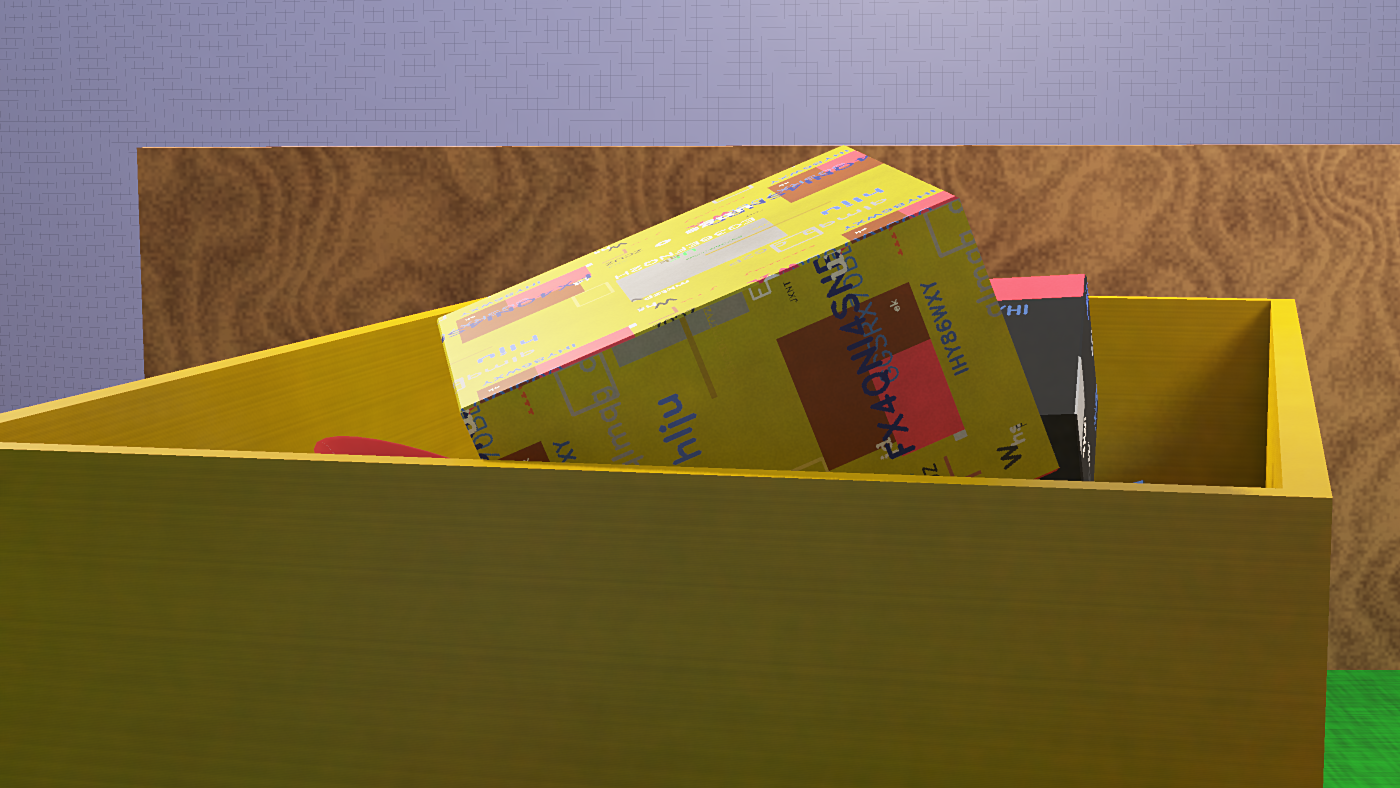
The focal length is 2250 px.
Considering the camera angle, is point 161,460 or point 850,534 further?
point 161,460

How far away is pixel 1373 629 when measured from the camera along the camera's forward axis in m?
1.265

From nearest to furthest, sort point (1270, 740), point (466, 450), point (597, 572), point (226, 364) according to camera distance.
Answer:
point (1270, 740) < point (597, 572) < point (226, 364) < point (466, 450)

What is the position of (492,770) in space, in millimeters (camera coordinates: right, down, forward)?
(-56, 101, 605)

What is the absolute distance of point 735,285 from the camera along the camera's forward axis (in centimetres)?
62.9

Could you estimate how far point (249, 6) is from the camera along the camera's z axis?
4.525 metres

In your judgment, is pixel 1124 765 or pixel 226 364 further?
pixel 226 364

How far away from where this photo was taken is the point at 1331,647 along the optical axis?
1.267 metres

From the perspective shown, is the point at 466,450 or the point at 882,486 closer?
the point at 882,486

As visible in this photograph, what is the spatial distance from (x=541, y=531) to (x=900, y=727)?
0.107 m

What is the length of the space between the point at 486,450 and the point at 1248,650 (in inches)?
8.30

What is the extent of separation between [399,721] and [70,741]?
0.100m

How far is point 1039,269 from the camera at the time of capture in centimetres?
124.4

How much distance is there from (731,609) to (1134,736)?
10.7 centimetres

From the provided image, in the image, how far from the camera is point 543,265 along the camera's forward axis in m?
1.250

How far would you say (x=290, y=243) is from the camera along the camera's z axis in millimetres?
1252

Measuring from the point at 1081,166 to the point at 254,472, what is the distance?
0.723m

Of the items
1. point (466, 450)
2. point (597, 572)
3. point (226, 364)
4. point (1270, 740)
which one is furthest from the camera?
point (466, 450)

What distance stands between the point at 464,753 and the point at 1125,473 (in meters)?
0.606

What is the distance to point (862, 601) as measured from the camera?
575mm

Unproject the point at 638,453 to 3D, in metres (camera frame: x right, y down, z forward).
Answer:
(-0.017, 0.017, 0.627)

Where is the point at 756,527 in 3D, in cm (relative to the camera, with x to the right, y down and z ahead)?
(1.5, 3.4, 57.9)

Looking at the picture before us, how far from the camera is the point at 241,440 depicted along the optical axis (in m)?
0.846
